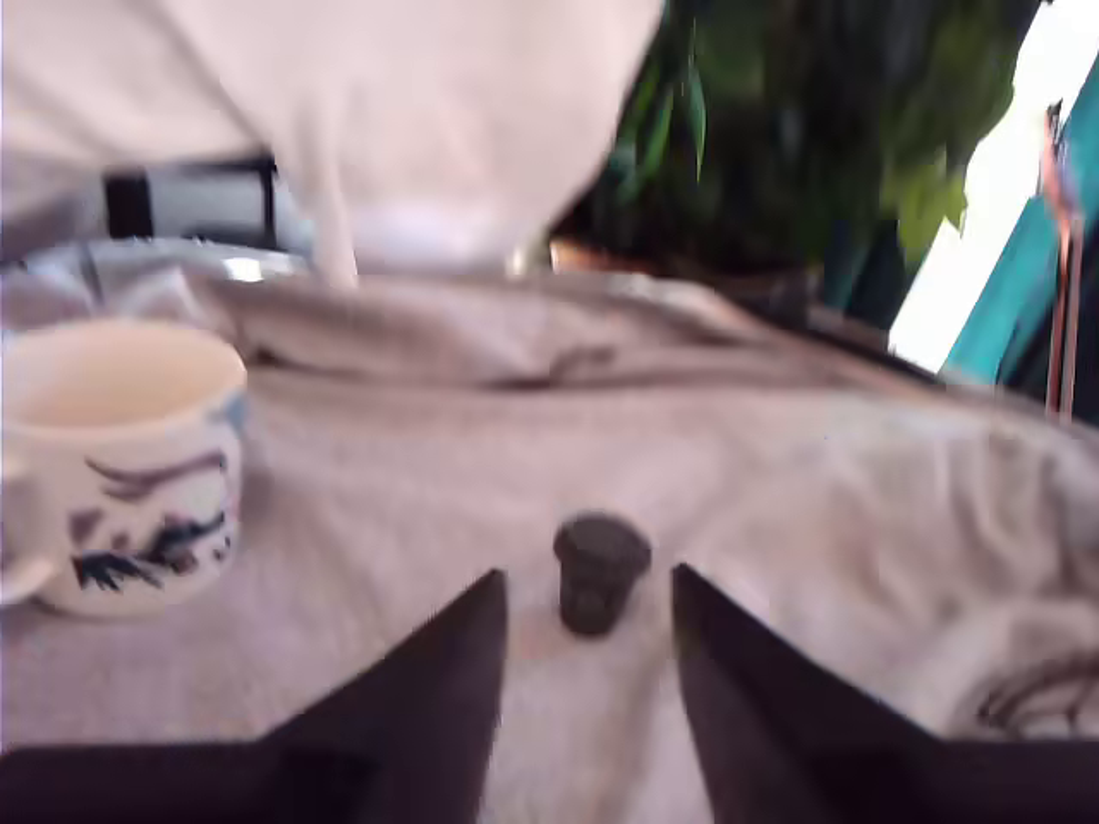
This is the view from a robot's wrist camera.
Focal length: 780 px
For the capsule, the width is 3.0 cm.
Physically, the capsule is about 4.5 cm in length.
Judging by eye, the capsule is 27.0 cm from the camera.
The capsule at (600, 569) and the cup at (129, 454) sit about 15.2 cm from each other.
